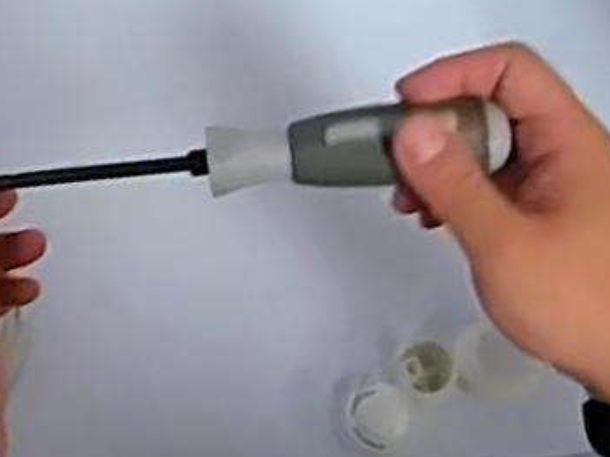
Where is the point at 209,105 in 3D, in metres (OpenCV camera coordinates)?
(-0.060, -0.078, 0.750)

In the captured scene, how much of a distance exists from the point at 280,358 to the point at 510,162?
253mm

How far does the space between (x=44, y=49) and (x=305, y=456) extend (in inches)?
12.36

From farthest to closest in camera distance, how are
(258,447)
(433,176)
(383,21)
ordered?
(383,21)
(258,447)
(433,176)

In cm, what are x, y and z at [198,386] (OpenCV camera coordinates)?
(-6.0, 8.9, 67.5)

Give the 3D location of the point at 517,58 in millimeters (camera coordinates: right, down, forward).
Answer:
(79, -64, 458)

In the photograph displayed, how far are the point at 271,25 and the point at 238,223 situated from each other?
155 millimetres

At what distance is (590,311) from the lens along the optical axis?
44.0 centimetres

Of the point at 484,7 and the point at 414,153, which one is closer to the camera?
the point at 414,153

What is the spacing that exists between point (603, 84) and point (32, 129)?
14.47 inches

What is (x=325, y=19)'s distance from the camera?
77.7cm

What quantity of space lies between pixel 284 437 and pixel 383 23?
27.4 cm

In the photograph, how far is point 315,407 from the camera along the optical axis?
68.2 centimetres

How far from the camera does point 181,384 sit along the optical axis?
2.209ft

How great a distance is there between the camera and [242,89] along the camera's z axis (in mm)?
753

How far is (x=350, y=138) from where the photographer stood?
45.5 centimetres

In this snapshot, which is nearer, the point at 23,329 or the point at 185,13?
the point at 23,329

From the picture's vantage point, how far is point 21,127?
0.751 meters

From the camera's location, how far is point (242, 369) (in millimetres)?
681

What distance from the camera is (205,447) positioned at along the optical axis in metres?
0.669

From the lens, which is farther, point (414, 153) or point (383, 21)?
point (383, 21)

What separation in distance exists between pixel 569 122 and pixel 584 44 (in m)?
0.366

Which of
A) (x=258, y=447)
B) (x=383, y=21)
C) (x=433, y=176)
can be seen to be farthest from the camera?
(x=383, y=21)
